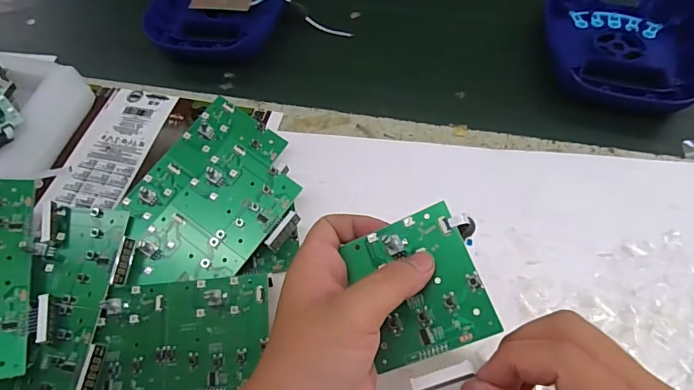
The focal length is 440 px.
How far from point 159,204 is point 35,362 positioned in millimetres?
139

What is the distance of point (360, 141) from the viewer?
1.404 feet

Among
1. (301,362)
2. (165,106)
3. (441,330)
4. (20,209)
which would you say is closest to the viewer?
(301,362)

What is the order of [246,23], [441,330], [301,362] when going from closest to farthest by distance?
[301,362] < [441,330] < [246,23]

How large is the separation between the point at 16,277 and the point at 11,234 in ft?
0.12

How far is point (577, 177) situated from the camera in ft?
1.30

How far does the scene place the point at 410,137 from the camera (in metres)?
0.43

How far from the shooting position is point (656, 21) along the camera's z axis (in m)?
0.51

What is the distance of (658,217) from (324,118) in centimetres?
30.2

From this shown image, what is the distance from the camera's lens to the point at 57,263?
0.34 m

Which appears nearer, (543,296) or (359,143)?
(543,296)

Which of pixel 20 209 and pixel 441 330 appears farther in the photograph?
pixel 20 209

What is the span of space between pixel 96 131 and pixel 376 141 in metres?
0.28

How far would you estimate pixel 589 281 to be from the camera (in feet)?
1.16

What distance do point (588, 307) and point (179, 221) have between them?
0.32 metres

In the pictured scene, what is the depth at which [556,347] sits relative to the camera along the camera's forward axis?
0.699ft

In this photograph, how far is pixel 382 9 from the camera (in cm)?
54.7

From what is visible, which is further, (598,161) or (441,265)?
(598,161)

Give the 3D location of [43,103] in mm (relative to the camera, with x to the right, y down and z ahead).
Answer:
(-284, -86, 399)

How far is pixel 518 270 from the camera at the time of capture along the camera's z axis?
361 millimetres

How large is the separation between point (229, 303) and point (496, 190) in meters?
0.24

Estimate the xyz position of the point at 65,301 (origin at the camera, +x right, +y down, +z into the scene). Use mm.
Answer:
(-210, 79, 325)

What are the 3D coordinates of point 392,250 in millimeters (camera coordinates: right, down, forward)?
(27, 33, 270)
